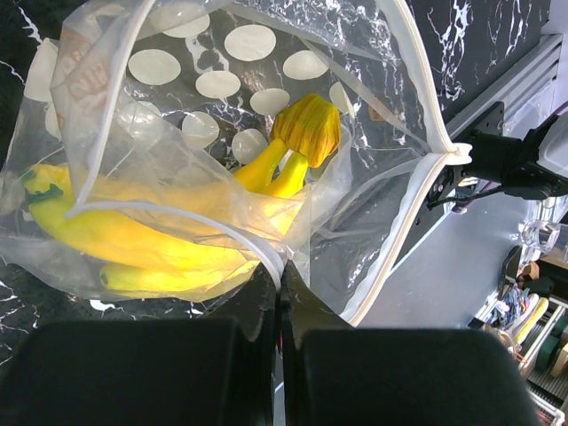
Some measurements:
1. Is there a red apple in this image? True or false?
false
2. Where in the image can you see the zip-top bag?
x=222, y=80
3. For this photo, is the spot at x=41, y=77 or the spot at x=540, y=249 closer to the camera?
the spot at x=41, y=77
